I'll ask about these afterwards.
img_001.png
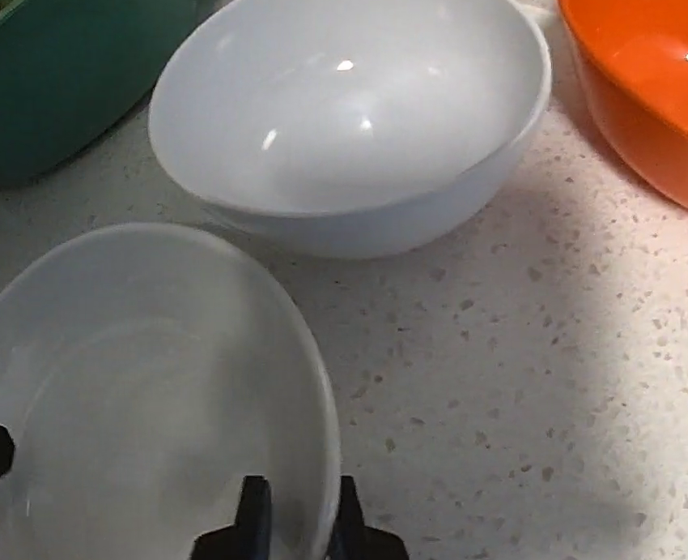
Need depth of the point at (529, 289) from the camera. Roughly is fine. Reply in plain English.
The camera is separated from the point at (529, 289) by 6 in.
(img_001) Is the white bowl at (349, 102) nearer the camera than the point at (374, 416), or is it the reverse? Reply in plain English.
Of the white bowl at (349, 102) and the point at (374, 416), nearest the camera position is the point at (374, 416).
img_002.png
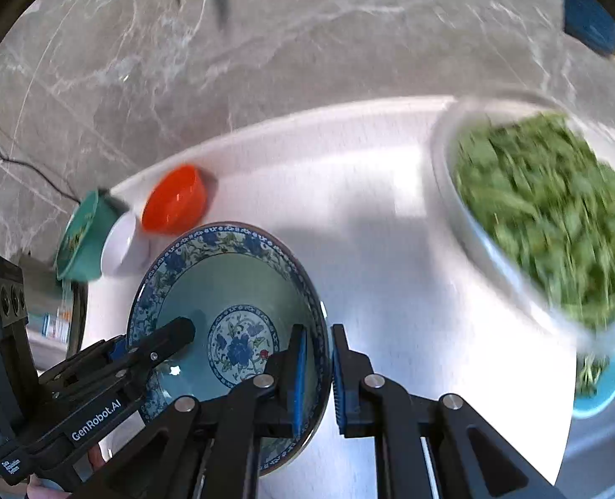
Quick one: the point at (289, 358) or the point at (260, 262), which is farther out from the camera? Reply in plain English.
Checking the point at (260, 262) against the point at (289, 358), the farther from the camera turns out to be the point at (260, 262).
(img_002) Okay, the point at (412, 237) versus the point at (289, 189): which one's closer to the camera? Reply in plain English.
Checking the point at (412, 237) against the point at (289, 189), the one with less depth is the point at (412, 237).
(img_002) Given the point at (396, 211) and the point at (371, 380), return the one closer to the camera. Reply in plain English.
Looking at the point at (396, 211) and the point at (371, 380), what sits nearer the lens is the point at (371, 380).
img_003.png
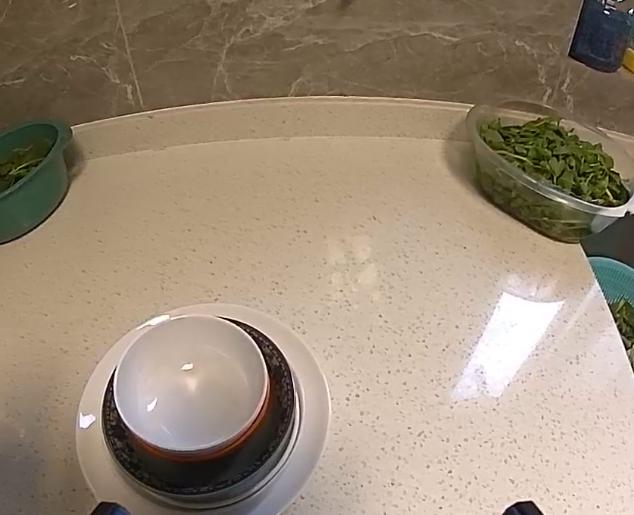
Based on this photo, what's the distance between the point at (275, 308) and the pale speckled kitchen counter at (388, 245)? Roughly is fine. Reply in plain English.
Between the point at (275, 308) and the pale speckled kitchen counter at (388, 245), the distance is 6 in.
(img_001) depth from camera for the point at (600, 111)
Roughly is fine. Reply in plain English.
The point at (600, 111) has a depth from the camera of 5 in.
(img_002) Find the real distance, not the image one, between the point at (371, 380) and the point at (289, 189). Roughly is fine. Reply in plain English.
The Euclidean distance from the point at (371, 380) to the point at (289, 189) measures 10 in.
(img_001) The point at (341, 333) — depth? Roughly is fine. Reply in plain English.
The z-distance from the camera to the point at (341, 333) is 6 in.
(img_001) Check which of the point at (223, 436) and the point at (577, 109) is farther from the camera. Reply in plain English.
Given the point at (223, 436) and the point at (577, 109), the farther one from the lens is the point at (577, 109).
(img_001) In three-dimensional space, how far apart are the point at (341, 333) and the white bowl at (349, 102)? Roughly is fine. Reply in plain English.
The white bowl at (349, 102) lies at a distance from the point at (341, 333) of about 4 in.
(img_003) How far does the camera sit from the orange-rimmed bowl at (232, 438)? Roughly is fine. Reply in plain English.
From the lens, the orange-rimmed bowl at (232, 438) is about 11 in away.
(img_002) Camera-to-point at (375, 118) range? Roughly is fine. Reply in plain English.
In camera coordinates, the point at (375, 118) has a depth of 11 in.
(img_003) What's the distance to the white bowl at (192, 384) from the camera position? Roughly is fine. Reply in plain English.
The estimated depth of the white bowl at (192, 384) from the camera is 14 in.
